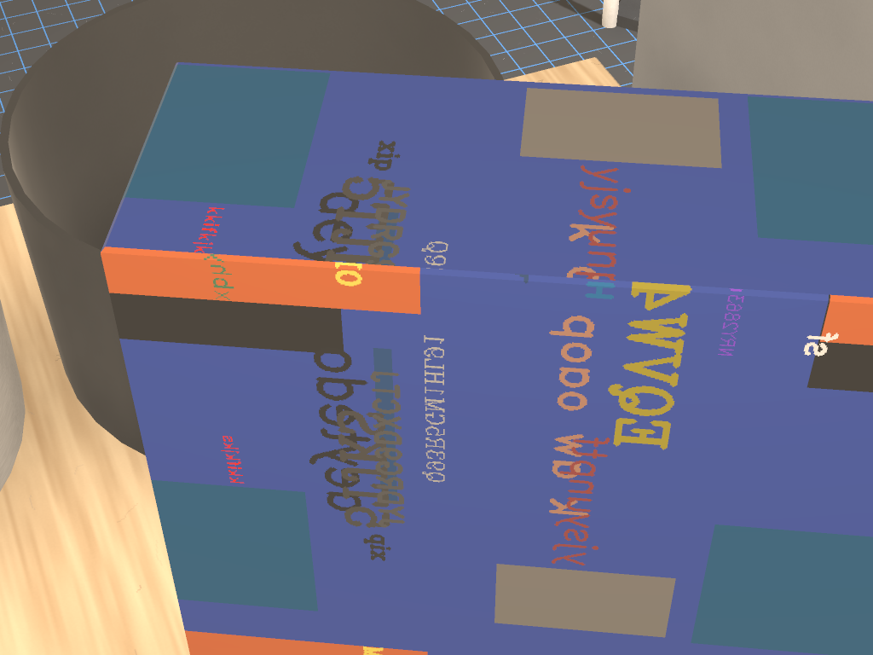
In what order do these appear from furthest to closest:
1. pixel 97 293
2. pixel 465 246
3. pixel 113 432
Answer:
pixel 113 432, pixel 97 293, pixel 465 246

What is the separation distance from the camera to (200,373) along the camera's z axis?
0.933ft

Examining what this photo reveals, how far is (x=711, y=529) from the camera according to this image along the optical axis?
0.301 m

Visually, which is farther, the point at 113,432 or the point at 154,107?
the point at 154,107

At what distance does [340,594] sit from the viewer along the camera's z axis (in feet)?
1.087

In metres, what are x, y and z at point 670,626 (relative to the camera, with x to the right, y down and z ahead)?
(0.052, 0.066, 0.326)

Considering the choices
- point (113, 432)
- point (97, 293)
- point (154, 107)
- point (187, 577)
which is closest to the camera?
point (187, 577)

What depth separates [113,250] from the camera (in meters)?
0.264

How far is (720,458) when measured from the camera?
0.286 m

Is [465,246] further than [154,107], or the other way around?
[154,107]

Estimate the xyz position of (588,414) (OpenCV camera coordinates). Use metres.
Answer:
(0.029, 0.017, 0.281)

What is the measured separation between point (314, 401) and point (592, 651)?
0.320ft

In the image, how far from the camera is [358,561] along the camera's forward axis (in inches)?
12.66

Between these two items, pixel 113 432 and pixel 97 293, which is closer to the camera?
pixel 97 293

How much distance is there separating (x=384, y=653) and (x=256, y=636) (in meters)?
0.030

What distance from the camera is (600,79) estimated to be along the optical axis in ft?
2.198

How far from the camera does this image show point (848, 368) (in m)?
0.265

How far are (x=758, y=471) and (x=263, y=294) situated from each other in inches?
4.00

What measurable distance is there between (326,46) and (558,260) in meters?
0.333

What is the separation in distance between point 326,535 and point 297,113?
9.0 centimetres

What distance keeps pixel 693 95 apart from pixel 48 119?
0.300 meters

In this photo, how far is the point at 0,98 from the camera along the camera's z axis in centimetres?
177.4

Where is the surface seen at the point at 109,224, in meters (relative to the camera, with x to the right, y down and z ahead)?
(-0.129, -0.041, 0.584)
